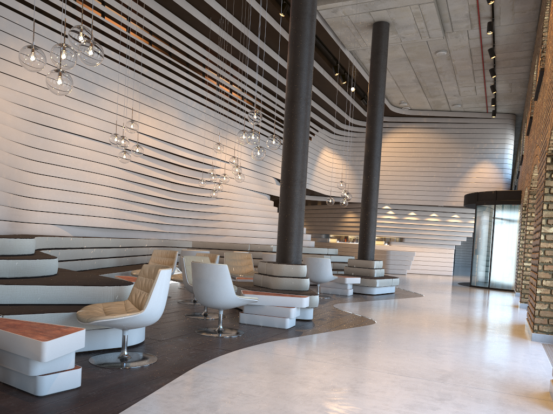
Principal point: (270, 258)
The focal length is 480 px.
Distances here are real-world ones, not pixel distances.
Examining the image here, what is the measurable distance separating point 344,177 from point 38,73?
43.5 feet

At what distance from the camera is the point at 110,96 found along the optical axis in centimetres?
810

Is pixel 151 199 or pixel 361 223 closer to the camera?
pixel 151 199

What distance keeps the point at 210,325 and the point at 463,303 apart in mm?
5866

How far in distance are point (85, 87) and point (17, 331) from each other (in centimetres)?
578

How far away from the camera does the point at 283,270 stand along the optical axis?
6543mm

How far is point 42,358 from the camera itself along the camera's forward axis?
2.75 metres

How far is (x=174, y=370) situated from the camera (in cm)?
363

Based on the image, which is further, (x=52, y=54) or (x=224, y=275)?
(x=224, y=275)

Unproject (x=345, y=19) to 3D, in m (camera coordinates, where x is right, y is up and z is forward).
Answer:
(1.65, 5.29, 10.51)

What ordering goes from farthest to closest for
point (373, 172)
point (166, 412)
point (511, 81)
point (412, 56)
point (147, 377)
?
1. point (511, 81)
2. point (412, 56)
3. point (373, 172)
4. point (147, 377)
5. point (166, 412)

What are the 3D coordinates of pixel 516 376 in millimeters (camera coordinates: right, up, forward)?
(2053, -991, 3989)

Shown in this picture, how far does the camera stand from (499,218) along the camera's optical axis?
43.5 feet

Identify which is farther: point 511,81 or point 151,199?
point 511,81

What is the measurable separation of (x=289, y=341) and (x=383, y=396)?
172 centimetres

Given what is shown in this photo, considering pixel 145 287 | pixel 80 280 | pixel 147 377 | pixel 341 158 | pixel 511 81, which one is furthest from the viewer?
pixel 341 158

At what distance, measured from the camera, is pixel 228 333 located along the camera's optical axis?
5038 millimetres

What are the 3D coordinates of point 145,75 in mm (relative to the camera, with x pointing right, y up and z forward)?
(-2354, 3421, 8899)

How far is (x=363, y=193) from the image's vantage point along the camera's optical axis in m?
10.7

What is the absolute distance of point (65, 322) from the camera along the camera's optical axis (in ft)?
12.4

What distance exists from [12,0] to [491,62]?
11.5 metres

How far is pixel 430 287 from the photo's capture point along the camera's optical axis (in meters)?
13.0

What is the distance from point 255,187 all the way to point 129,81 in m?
5.07
